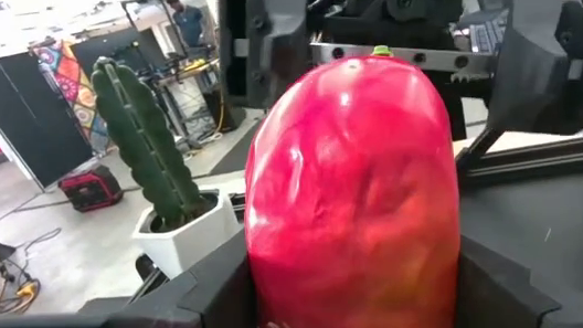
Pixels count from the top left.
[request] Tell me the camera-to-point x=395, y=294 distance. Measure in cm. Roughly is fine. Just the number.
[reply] 8
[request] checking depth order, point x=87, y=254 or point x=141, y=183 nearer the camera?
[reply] point x=141, y=183
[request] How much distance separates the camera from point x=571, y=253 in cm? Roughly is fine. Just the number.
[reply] 39
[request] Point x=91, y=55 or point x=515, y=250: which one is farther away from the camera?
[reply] point x=91, y=55
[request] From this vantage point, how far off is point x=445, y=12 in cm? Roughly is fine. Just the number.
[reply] 18
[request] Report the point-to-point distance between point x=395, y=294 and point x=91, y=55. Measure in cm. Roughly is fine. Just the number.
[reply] 474
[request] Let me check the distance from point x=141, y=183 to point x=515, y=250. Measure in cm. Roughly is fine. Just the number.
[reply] 49
